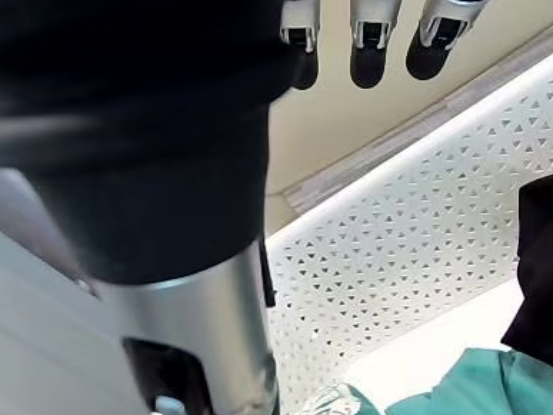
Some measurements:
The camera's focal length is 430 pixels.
Which one is less deep in the scene, the spot at (273, 175) or the spot at (297, 65)?
The spot at (297, 65).
I'd like to know the distance between the spot at (122, 288) and the spot at (297, 65).
4.3 centimeters.
Let me know the depth of the spot at (122, 288).
6.9 centimeters.
whether the spot at (375, 7) is farther from the viewer than the spot at (45, 195)
Yep.
How far does the camera sit from the spot at (356, 159)?
29.6 centimeters.
